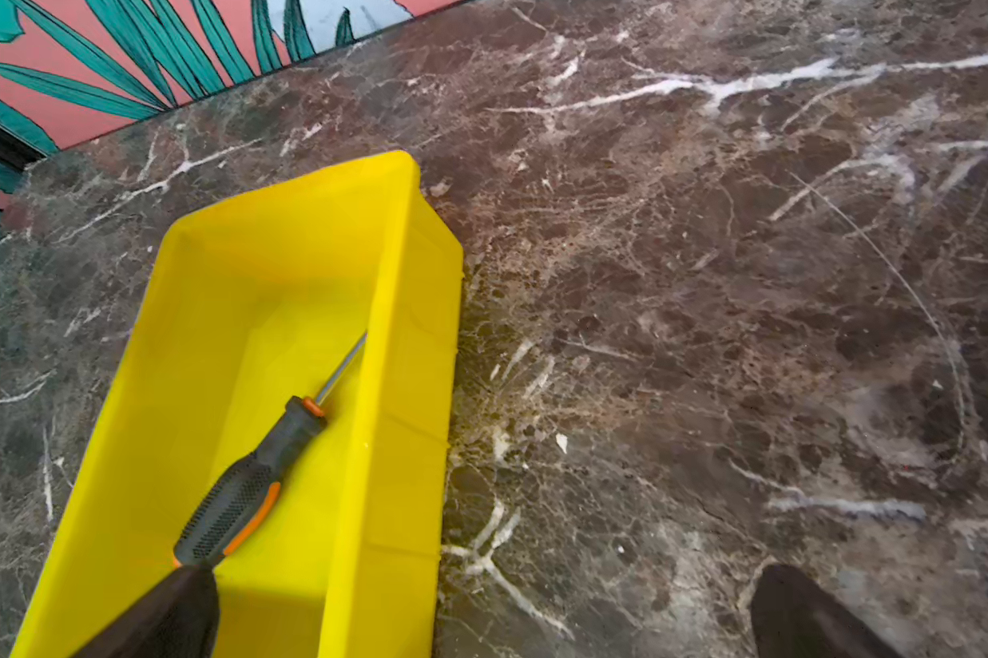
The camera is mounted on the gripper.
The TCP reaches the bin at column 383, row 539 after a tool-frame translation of 33mm left, 82mm down and 78mm forward.
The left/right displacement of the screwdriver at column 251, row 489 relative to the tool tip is 112mm left.
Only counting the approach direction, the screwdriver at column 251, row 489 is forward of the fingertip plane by 139mm.
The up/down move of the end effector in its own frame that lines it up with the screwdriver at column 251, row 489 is 121mm down.
